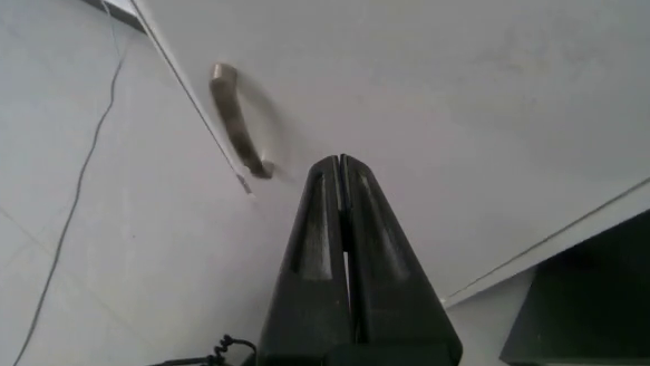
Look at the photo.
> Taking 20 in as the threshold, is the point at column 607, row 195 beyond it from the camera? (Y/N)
N
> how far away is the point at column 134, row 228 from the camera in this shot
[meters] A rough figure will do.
Around 0.99 m
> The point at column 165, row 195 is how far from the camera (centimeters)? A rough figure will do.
Around 100 cm
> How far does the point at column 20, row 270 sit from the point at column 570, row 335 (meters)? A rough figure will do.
Around 1.33 m
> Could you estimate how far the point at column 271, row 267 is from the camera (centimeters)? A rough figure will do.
Around 89 cm
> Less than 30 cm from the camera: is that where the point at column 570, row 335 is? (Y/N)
N
